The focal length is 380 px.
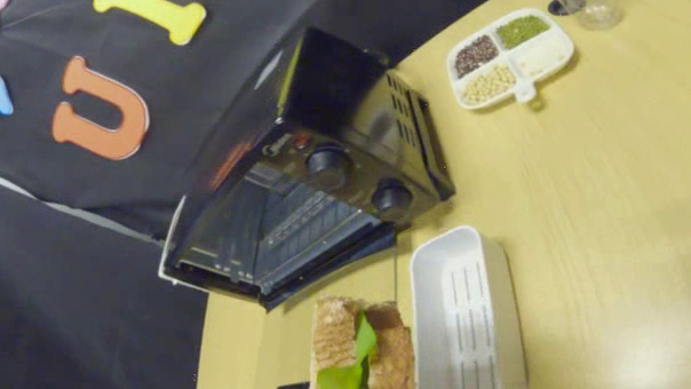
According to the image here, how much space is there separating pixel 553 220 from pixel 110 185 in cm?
116.5

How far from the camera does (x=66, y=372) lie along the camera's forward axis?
90.0 cm

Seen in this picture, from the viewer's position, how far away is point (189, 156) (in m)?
0.92

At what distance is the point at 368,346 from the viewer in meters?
0.10

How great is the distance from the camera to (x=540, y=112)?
1.114 ft

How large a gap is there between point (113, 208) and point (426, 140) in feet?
3.65

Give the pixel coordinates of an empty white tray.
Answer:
[467, 319]

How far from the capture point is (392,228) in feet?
1.26

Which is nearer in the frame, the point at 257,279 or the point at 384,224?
the point at 384,224

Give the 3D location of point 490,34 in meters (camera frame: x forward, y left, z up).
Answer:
(0.437, -0.195, 0.259)

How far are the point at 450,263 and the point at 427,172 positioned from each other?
0.10 meters

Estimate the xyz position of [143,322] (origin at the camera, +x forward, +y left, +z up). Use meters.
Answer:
(1.033, 0.688, -0.460)

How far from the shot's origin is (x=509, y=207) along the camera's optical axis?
1.036ft

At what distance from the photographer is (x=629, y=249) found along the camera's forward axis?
7.96 inches

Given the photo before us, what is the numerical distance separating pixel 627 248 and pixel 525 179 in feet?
0.43

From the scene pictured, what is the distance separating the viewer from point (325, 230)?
1.514 ft

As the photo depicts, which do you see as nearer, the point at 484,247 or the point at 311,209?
the point at 484,247

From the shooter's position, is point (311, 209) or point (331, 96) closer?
point (331, 96)
